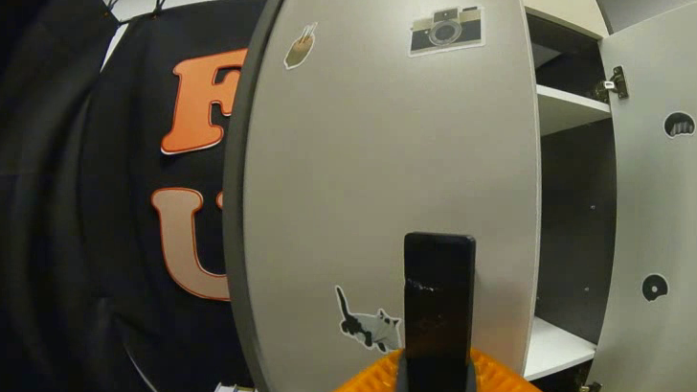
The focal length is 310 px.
Between the surface at (x=453, y=345) and the surface at (x=264, y=221), the one that lies farther from the camera is the surface at (x=264, y=221).
Between the surface at (x=301, y=132) and the surface at (x=431, y=40), the greater distance from the camera belongs to the surface at (x=301, y=132).
From where the picture was taken, the surface at (x=348, y=15) is about 8.2 in away.
The Euclidean distance from the surface at (x=453, y=345) to the surface at (x=348, y=15) measures 10.1 in.
Between the surface at (x=301, y=132) and the surface at (x=264, y=221), the distance is 3.3 in.
The surface at (x=347, y=94) lies at roughly 8.0 in from the camera.
In this image, the depth of the surface at (x=191, y=161) is roughly 27.5 in.
The Euclidean distance from the surface at (x=431, y=40) to the surface at (x=347, y=94) measures 2.8 in.
